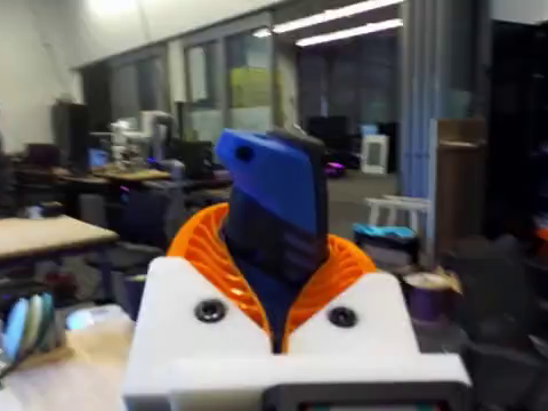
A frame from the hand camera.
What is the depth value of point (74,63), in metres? Roughly 6.57 metres.
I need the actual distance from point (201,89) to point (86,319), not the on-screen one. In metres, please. About 5.42 metres, straight-line.
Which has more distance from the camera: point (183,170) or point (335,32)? Point (335,32), I'd say.
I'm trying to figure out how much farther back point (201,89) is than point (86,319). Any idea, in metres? Point (201,89) is farther by 5.02 metres.
